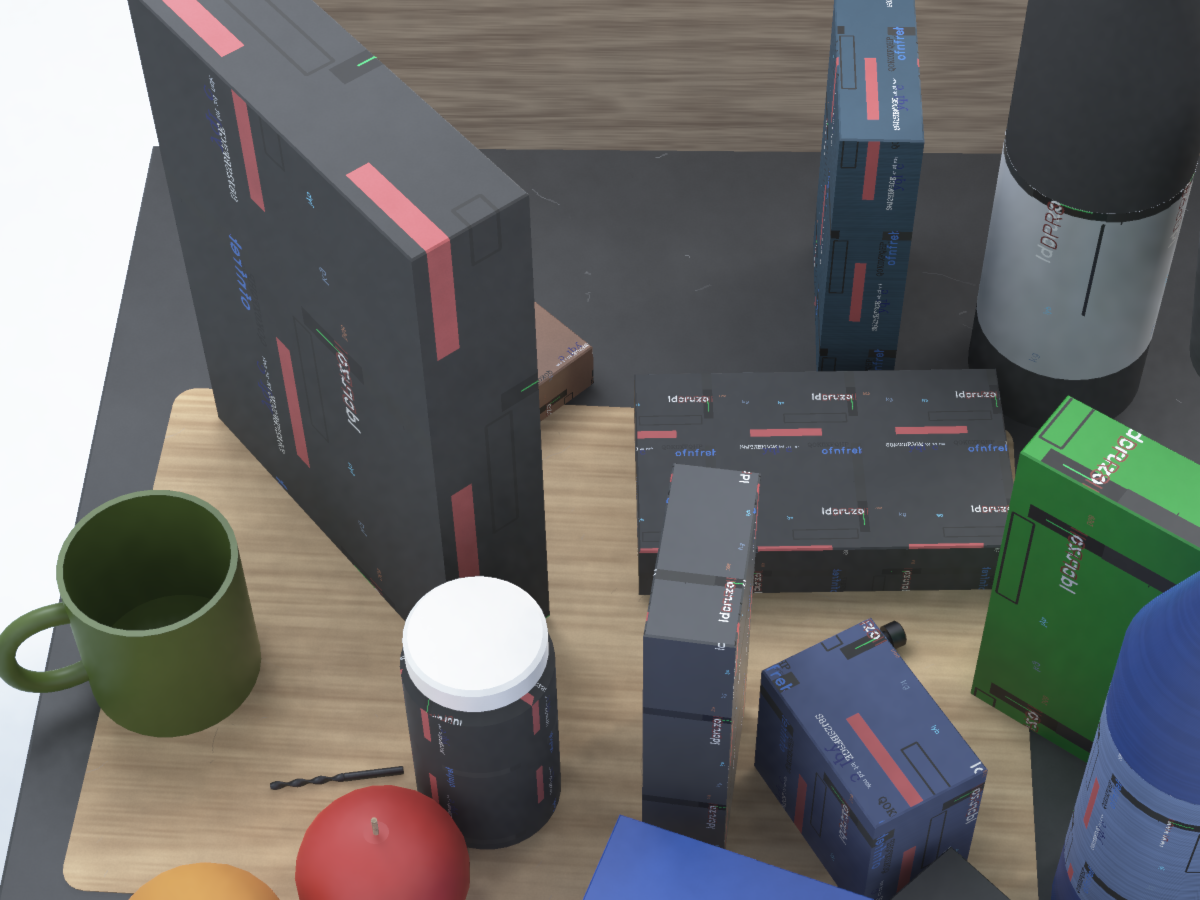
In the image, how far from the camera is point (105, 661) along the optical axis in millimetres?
1021

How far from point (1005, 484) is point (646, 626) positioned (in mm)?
283

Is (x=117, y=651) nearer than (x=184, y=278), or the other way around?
(x=117, y=651)

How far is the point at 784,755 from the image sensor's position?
1.005m

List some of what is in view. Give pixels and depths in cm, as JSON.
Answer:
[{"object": "mug", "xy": [142, 588], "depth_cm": 109.6}]

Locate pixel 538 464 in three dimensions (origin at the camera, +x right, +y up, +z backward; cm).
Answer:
(-2.7, -0.6, -100.9)

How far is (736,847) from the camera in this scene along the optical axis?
102.3 centimetres

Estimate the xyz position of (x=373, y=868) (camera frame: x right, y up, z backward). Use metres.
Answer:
(-0.092, -0.170, -0.946)

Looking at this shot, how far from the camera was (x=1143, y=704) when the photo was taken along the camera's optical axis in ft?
2.779

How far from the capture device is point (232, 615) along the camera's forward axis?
1028 mm

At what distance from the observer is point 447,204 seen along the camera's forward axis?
34.60 inches

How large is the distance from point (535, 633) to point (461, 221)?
17.6cm

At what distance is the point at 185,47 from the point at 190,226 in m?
0.132

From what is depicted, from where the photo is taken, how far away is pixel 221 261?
104.4 centimetres

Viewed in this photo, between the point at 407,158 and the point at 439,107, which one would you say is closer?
the point at 407,158

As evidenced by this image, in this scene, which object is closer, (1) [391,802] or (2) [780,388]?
(1) [391,802]

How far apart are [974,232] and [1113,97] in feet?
0.864

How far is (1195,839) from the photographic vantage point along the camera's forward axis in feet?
2.896
